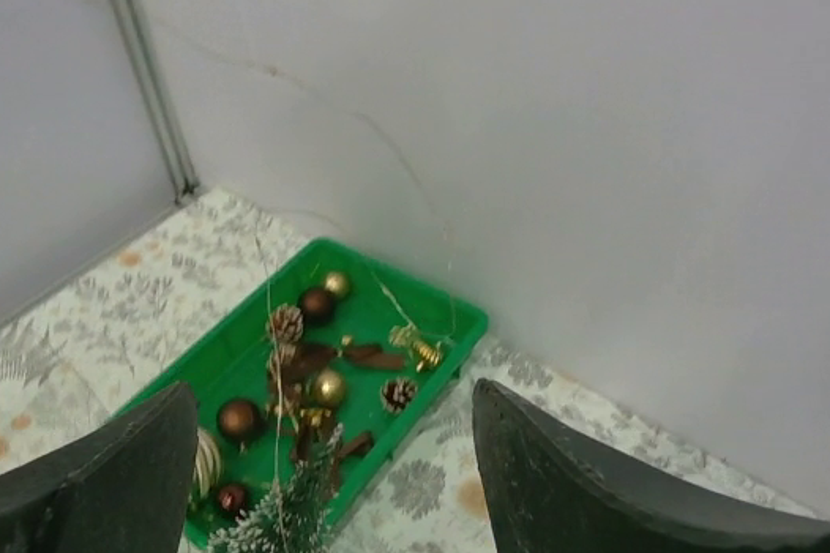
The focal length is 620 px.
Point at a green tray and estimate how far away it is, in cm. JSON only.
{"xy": [223, 365], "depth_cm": 71.1}
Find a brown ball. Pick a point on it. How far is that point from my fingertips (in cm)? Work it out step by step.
Where the fingertips would meet: pixel (331, 397), depth: about 14.9 cm
Brown ball: pixel (240, 419), depth: about 63.2 cm
Forward = object depth - fingertip depth = 63.2 - 14.9 = 48.3 cm
Right of the fingertips: about -9.9 cm
Down from the fingertips: about 8.6 cm
Straight-line distance = sqrt(forward^2 + right^2 + down^2) = sqrt(48.3^2 + (-9.9)^2 + 8.6^2) = 50.0 cm
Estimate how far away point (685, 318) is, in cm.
52.6
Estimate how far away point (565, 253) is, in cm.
57.2
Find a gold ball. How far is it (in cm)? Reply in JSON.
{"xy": [338, 285], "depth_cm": 75.9}
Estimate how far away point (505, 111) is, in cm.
51.9
